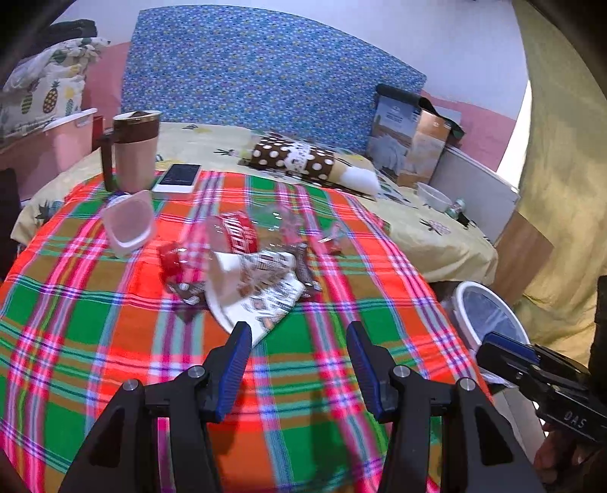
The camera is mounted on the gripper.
Query: What's the camera depth reading for the printed paper cup @ <254, 288>? [centimeters] Return JSON.
Result: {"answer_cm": 21.3}
Query: Give the depth of the polka-dot pillow @ <299, 159> relative to the camera. [centimeters] Return JSON.
Result: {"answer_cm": 73.7}
Query: Give me the depth of the paper bag @ <409, 140>. [centimeters] Return JSON.
Result: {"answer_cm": 104.6}
Query: Where along the depth axis is the plaid cloth @ <288, 378>, counting from the camera? [centimeters] Return JSON.
Result: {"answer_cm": 17.1}
Query: Find the depth of the brown-lidded mug @ <135, 152>. [centimeters] Return JSON.
Result: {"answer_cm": 26.2}
